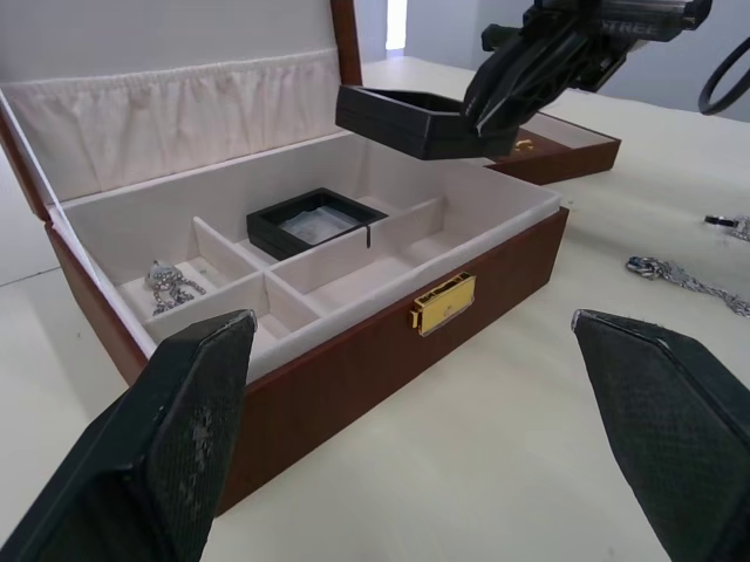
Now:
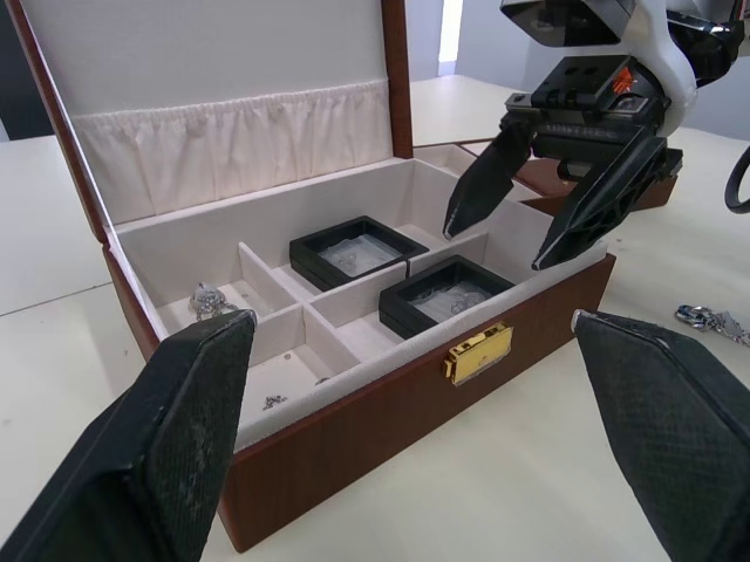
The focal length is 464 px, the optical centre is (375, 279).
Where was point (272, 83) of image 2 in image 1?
[218, 52]
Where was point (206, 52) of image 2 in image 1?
[145, 17]
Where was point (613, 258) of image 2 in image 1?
[566, 211]
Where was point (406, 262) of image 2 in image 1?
[366, 228]
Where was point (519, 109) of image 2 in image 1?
moved
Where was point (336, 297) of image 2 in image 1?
[298, 264]
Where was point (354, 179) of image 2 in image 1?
[309, 150]
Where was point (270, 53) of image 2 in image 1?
[213, 19]
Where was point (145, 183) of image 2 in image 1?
[88, 157]
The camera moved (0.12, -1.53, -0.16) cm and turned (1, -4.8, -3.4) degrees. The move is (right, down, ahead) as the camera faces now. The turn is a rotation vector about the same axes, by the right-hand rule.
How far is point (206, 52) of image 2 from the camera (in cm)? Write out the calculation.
Same point in image 1: (145, 17)
Lens distortion: small
Without the rotation = (145, 17) rotated by (-1, 4.8, 3.4) degrees = (208, 25)
Parallax in y = 25 − 52 = -27 px
Pixels from centre = 25 − 279 = -254 px
Depth = (focal length × move down − pixels from centre × move ahead) / parallax = (464 × (-1.53) − (-254) × (-0.16)) / (-27) = (-709.92 − 40.64) / (-27) = -750.56 / (-27) = 27.8 cm
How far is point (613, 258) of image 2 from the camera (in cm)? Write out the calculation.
Same point in image 1: (566, 211)
Lens distortion: small
Without the rotation = (566, 211) rotated by (-1, 4.8, 3.4) degrees = (616, 230)
Parallax in y = 230 − 258 = -28 px
Pixels from centre = 230 − 279 = -49 px
Depth = (focal length × move down − pixels from centre × move ahead) / parallax = (464 × (-1.53) − (-49) × (-0.16)) / (-28) = (-709.92 − 7.84) / (-28) = -717.76 / (-28) = 25.6 cm
